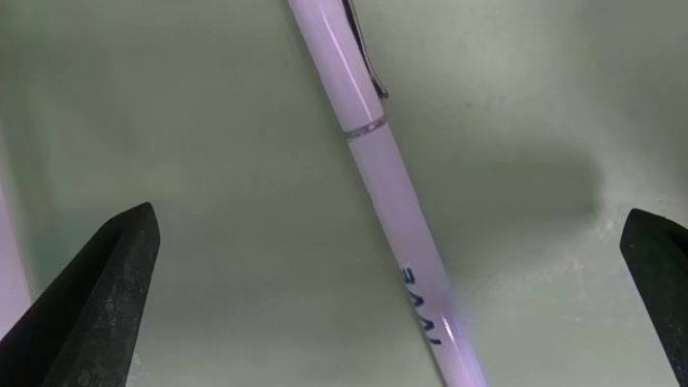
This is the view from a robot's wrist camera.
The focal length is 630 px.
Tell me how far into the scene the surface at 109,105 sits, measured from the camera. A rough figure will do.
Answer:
131mm or so.
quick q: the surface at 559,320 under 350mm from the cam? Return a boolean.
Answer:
true
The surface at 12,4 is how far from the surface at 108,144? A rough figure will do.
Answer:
Straight line: 32mm.
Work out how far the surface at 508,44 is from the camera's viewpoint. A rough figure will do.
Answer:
Depth: 130mm.
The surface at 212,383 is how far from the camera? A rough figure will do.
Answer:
147mm, roughly.
